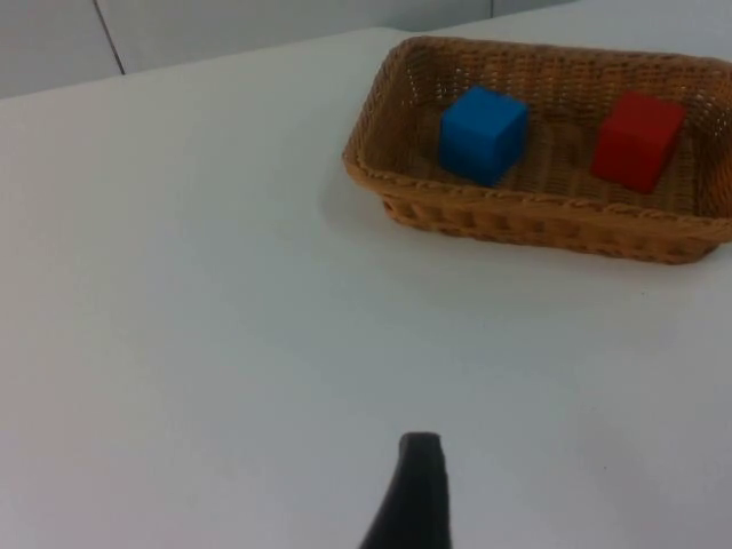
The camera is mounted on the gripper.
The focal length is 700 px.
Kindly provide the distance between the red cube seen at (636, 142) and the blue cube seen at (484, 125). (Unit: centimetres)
11.0 cm
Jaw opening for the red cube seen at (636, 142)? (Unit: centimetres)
5.3 cm
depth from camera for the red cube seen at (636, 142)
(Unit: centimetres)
51.6 cm
